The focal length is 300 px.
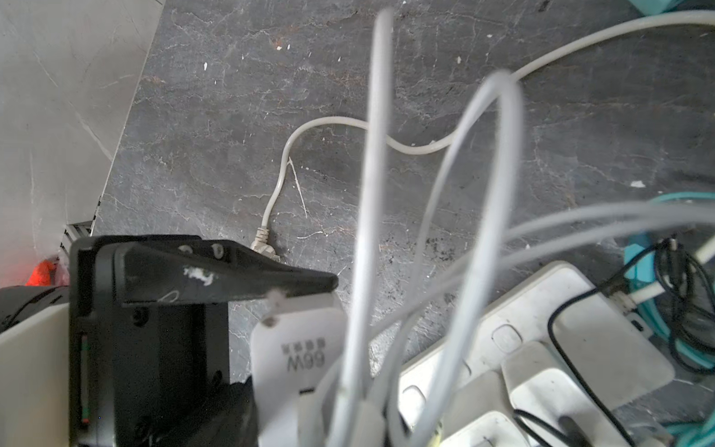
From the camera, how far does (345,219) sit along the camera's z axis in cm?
31.0

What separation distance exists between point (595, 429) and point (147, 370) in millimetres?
207

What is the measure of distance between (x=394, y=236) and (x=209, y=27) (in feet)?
1.232

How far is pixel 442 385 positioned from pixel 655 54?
26.2cm

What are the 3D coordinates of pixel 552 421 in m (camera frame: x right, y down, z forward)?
(0.097, 0.094, 0.172)

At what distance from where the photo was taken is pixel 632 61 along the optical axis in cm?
23.4

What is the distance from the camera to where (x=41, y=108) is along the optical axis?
0.427 metres

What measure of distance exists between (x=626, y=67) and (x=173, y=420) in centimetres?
33.8

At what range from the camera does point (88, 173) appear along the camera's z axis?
0.532 metres

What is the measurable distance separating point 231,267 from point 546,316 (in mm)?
213

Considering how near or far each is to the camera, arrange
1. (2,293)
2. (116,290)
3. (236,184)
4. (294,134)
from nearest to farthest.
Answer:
1. (116,290)
2. (2,293)
3. (294,134)
4. (236,184)

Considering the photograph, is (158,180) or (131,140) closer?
(158,180)

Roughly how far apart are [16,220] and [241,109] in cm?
49.8

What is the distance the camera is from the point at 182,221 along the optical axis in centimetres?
40.4

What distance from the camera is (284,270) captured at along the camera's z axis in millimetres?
113

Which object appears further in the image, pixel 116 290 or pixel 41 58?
pixel 41 58

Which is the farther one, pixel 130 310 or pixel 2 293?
pixel 2 293

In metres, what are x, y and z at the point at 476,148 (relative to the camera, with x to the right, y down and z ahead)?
(0.096, -0.059, 0.268)

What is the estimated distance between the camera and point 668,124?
0.227 m

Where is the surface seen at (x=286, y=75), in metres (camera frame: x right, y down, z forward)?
(-0.085, -0.162, 0.342)

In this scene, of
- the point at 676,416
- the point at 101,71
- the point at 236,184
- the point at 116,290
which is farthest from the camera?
the point at 101,71

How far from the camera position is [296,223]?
0.333 metres

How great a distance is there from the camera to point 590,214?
241 mm
